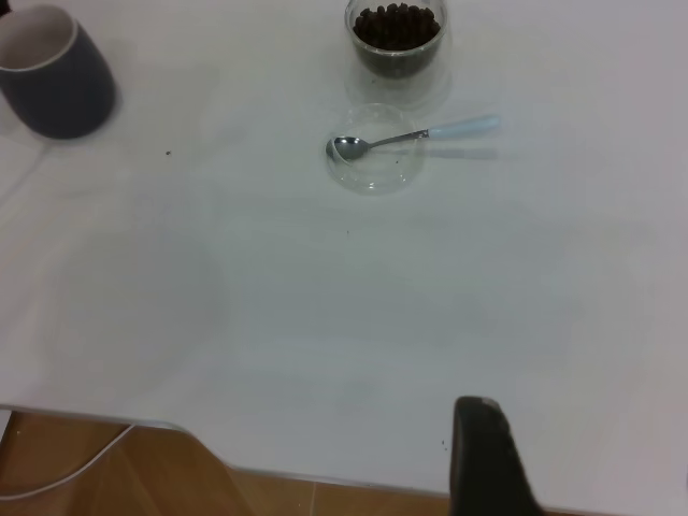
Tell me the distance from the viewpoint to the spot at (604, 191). 54.1 centimeters
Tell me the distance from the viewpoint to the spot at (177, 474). 137.4 centimeters
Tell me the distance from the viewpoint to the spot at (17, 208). 57.8 centimeters
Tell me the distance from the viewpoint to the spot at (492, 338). 48.9 centimeters
